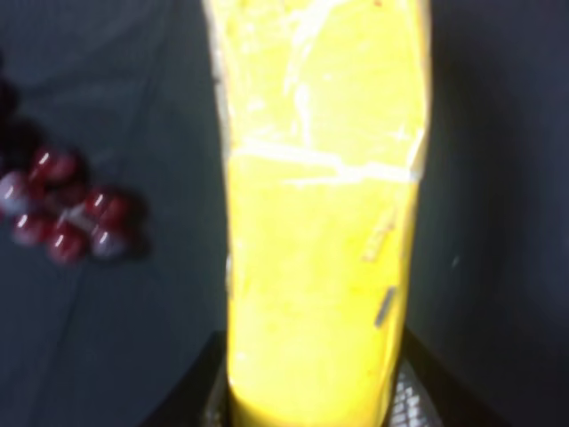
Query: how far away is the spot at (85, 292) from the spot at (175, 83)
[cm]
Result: 12.0
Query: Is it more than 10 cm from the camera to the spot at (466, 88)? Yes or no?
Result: yes
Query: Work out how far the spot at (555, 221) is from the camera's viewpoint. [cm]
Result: 26.7
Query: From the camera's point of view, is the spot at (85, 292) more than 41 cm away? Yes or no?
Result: no
